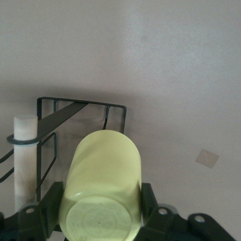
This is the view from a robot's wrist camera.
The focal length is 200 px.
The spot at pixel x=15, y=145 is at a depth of 0.12 meters.
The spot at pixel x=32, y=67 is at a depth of 0.28 meters.
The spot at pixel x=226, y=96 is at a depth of 0.28 meters.
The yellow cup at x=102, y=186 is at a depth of 0.12 meters.
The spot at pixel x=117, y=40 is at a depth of 0.27 meters.
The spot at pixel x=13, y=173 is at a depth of 0.32 meters.
